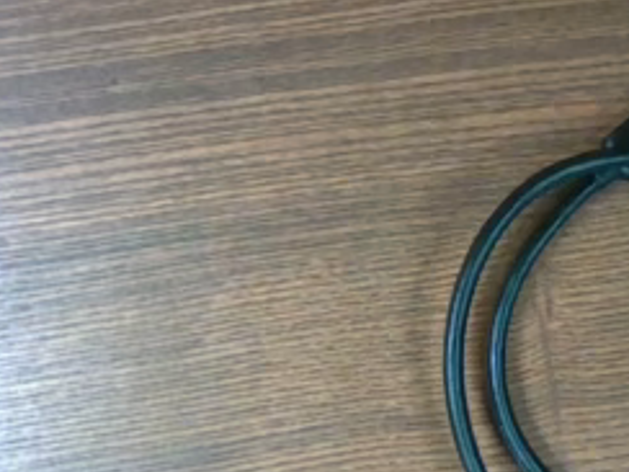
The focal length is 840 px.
Depth estimate for point <364, 450>, please. In centimeters, please. Just the number.
23.7
Depth estimate for point <601, 194>, please. In centimeters, please. Just the number.
23.4
Depth estimate for point <163, 375>, please. In centimeters, please. Just the number.
24.6
Depth estimate for point <609, 357>, please. In centimeters, please. Just the number.
23.0
Depth estimate for point <351, 385>, please. In centimeters, please. Just the number.
23.9
Depth estimate for point <591, 465>, please. In centimeters, please. Just the number.
22.8
